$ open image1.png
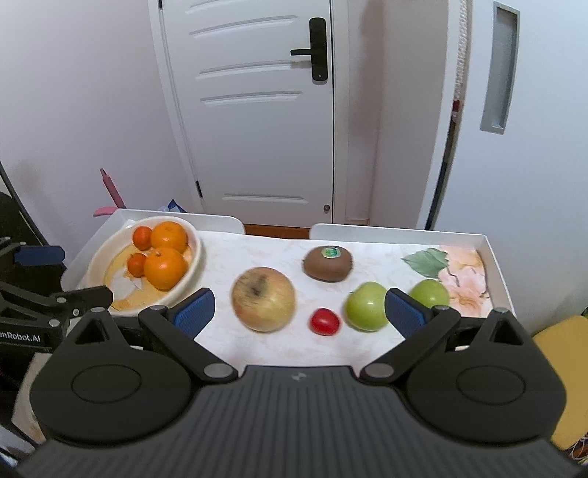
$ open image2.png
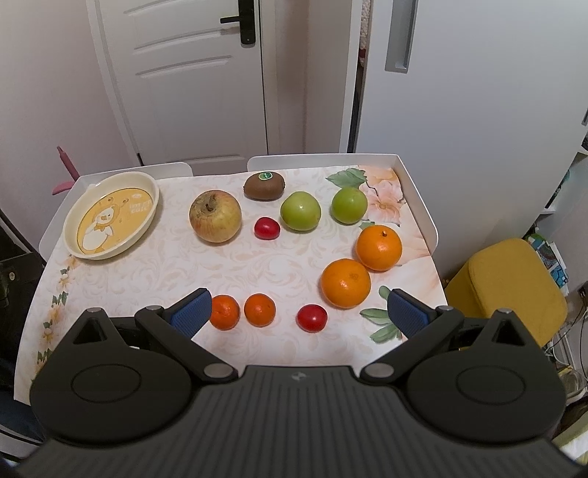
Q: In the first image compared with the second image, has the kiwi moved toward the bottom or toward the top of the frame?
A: toward the bottom
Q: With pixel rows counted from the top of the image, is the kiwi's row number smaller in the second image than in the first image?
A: yes
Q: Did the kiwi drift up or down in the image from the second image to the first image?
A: down
